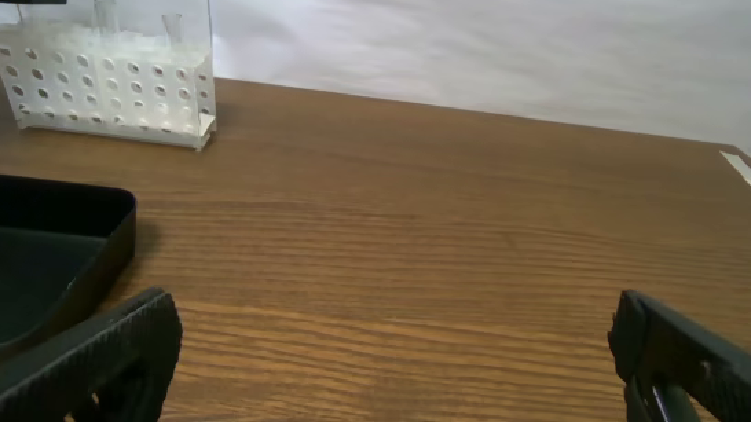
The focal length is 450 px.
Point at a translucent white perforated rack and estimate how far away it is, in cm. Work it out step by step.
Pixel: (101, 80)
Edge pixels: (96, 134), (112, 0)
Apparent size = √((112 - 96)² + (134 - 0)²) = 135 px
True size ≈ 12.9 cm
Distance from the camera = focal length · true size / apparent size = 450 · 12.9 / 135 = 43.0 cm
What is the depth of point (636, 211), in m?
0.482
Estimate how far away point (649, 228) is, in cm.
45.8
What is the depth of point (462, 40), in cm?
59.3
